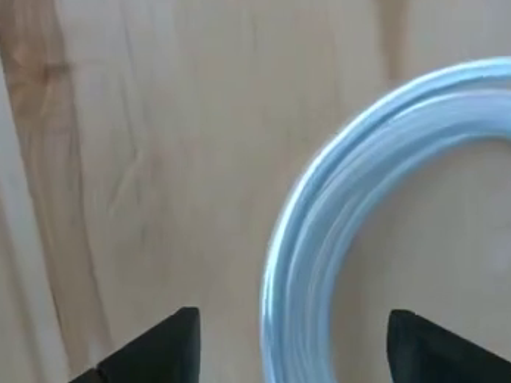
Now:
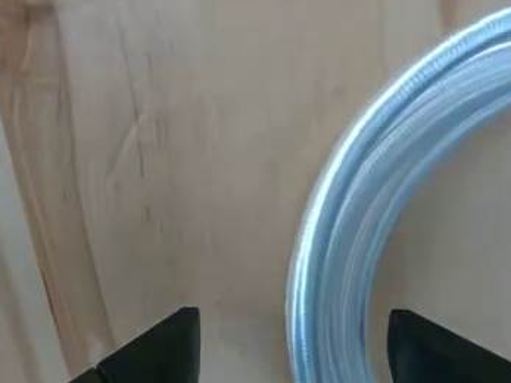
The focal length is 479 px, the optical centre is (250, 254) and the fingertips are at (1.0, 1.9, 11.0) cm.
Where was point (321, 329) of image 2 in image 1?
[288, 332]
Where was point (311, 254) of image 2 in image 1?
[276, 267]
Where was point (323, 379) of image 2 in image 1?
[290, 379]
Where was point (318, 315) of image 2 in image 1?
[285, 320]
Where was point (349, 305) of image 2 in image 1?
[312, 314]
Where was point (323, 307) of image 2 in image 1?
[289, 312]
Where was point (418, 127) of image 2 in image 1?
[367, 164]
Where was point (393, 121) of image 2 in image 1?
[343, 161]
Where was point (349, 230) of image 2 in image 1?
[313, 246]
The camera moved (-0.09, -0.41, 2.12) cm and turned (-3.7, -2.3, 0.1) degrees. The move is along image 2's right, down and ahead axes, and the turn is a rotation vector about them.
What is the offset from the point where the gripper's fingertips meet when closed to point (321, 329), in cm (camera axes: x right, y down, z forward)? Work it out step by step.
Same point in image 1: (288, 332)
Lens distortion: small
Corrected for the turn = (288, 332) rotated by (3.7, 2.3, -0.1) degrees = (307, 301)
Parallax in y = 301 - 329 = -28 px
Pixels from centre = 301 - 254 = 47 px
Depth = (focal length * move down - pixels from centre * move ahead) / parallax = (479 * (-0.41) - 47 * 2.12) / (-28) = (-196.39 - 99.64) / (-28) = -296.03 / (-28) = 10.6 cm
Right of the camera = (x - centre x) * depth / focal length = (321 - 250) * 10.6 / 479 = 1.6 cm
Down from the camera = (y - centre y) * depth / focal length = (329 - 254) * 10.6 / 479 = 1.7 cm
From the fingertips = (right, down, depth) - fingertips = (1.6, 1.7, 10.6) - (1.0, 1.9, 11.0) = (0.6, -0.2, -0.4) cm
Would closing now pinch that exact spot? yes
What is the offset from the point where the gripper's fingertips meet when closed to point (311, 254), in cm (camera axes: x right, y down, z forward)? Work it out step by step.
Same point in image 1: (276, 267)
Lens distortion: small, but the shift is too small to rely on once the turn is undone
Estimated depth ~ 11.0 cm
Right of the camera = (x - centre x) * depth / focal length = (311 - 250) * 11.0 / 479 = 1.4 cm
Down from the camera = (y - centre y) * depth / focal length = (254 - 254) * 11.0 / 479 = 0.0 cm
From the fingertips = (right, down, depth) - fingertips = (1.4, 0.0, 11.0) - (1.0, 1.9, 11.0) = (0.4, -1.9, 0.0) cm
Would closing now pinch that exact spot? maybe
